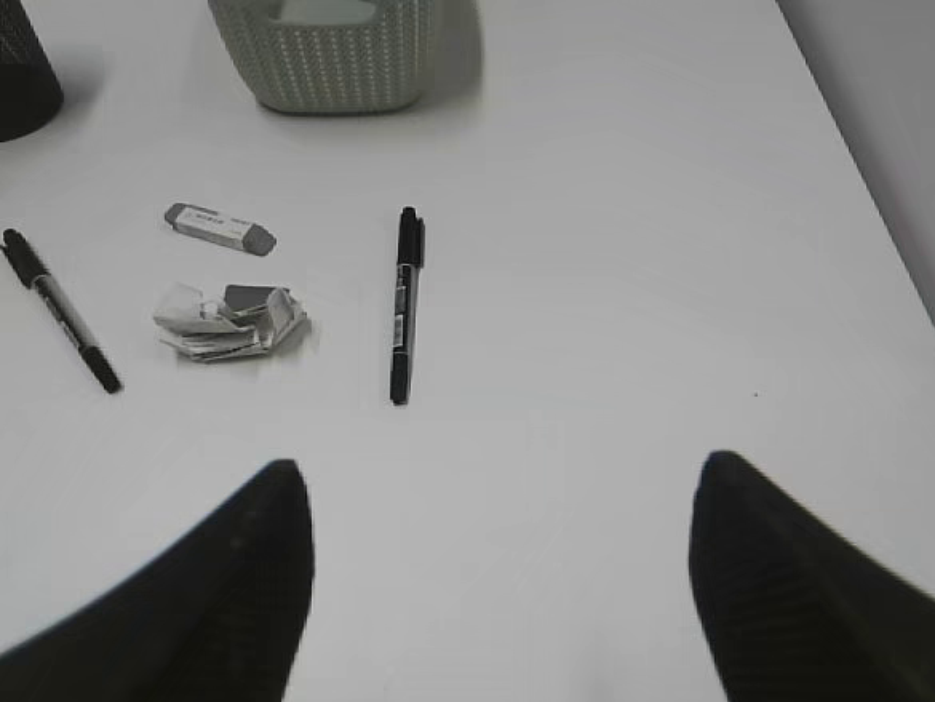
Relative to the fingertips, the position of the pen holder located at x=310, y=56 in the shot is higher.
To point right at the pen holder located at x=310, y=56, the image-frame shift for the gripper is up.
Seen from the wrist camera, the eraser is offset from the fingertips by 6.5 in to the left.
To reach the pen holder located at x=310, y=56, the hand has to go left.
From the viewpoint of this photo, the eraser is 17.9 in away.
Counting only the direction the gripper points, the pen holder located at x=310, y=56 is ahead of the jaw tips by 16.7 in.
